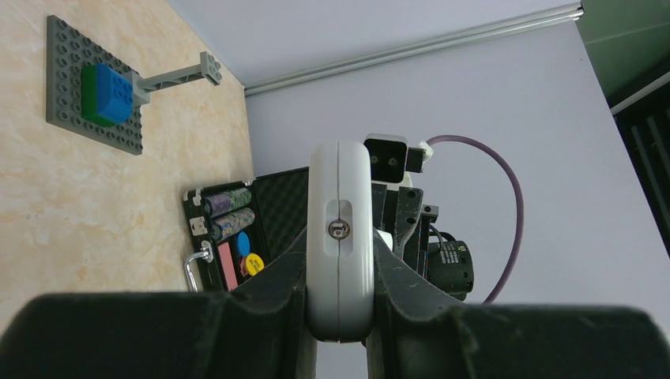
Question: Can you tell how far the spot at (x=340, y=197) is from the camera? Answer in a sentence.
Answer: From the lens, the spot at (x=340, y=197) is about 93 mm away.

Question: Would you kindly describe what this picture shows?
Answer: A wide-angle view past a white and black gripper shows a light wood-look surface with a grey studded plate holding blue and green toy bricks, an open black case of colourful items, and a pale wall with a purple cable in front of it.

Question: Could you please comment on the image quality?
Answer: The image is fairly clear and evenly lit, with strong wide-angle distortion.

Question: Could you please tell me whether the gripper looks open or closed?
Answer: It looks closed.

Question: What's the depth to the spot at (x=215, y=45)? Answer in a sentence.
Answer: Relative to the camera, the spot at (x=215, y=45) sits at a depth of 817 mm.

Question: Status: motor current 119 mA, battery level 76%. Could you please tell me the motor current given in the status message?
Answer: 119 mA

